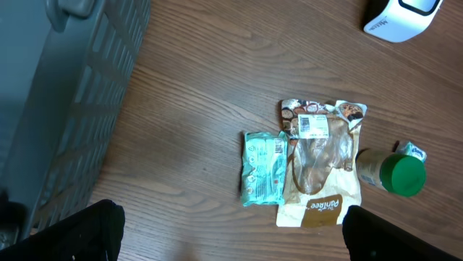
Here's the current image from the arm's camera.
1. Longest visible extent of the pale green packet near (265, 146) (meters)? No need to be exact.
about 0.11 meters
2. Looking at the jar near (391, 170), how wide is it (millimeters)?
about 60 millimeters
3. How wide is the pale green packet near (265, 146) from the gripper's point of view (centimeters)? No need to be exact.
about 7 centimeters
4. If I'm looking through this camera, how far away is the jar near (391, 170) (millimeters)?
about 364 millimeters
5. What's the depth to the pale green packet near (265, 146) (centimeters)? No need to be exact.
about 38 centimeters
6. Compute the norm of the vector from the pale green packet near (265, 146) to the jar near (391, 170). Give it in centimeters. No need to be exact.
about 20 centimeters
